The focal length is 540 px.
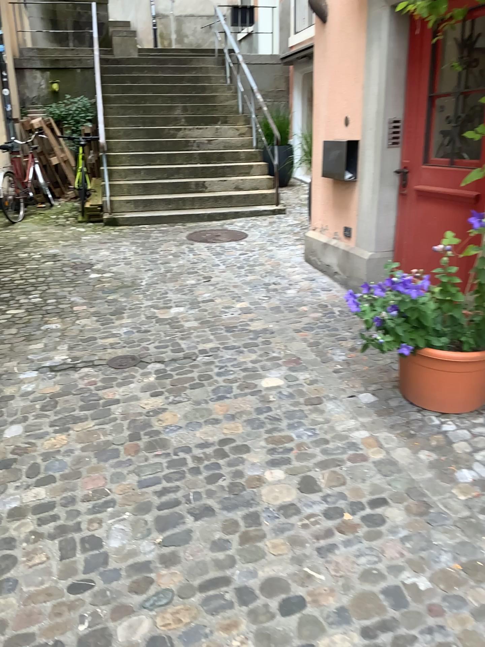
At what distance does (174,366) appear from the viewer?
3.15m

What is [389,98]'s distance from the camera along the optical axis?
366 centimetres

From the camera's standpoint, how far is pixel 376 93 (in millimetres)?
3670

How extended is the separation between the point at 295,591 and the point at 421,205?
268 centimetres

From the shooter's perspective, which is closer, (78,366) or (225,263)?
(78,366)

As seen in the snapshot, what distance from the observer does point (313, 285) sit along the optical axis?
438cm

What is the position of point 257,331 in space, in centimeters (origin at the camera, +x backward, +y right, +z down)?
(-357, 11, 10)

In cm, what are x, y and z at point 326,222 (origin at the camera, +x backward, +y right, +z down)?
(-454, 71, -79)

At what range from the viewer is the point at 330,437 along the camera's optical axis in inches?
98.1

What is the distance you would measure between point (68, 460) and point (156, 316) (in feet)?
5.27

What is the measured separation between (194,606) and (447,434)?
1.40 meters

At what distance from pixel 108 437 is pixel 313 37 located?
3.47 meters

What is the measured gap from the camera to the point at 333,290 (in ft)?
14.0

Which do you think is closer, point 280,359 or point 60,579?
point 60,579

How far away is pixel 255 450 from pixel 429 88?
2.58 meters

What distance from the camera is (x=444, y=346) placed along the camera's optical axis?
2512mm

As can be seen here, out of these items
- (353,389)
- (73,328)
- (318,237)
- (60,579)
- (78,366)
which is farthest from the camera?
(318,237)

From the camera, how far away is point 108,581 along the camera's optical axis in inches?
71.1

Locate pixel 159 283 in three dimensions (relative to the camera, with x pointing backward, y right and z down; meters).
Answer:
(-4.51, -0.69, -0.28)

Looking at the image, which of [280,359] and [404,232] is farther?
[404,232]

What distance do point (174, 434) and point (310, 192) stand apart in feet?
9.21

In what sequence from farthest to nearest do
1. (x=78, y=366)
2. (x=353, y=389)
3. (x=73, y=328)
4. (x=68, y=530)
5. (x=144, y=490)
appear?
(x=73, y=328)
(x=78, y=366)
(x=353, y=389)
(x=144, y=490)
(x=68, y=530)

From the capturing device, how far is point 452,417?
8.59 ft
